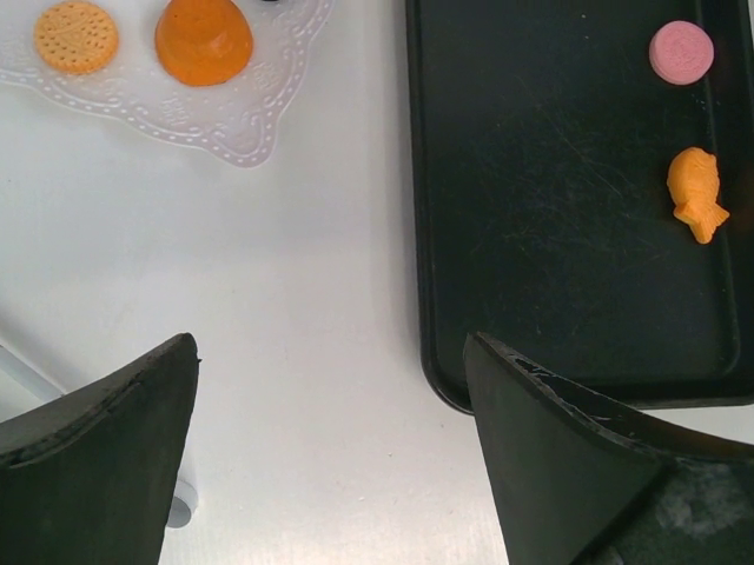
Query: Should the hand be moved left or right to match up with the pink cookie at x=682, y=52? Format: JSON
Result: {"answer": "right"}
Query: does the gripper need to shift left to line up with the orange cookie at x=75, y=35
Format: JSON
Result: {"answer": true}
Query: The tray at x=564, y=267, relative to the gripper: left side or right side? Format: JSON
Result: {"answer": "right"}
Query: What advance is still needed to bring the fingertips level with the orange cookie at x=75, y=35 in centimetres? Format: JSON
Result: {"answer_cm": 24}
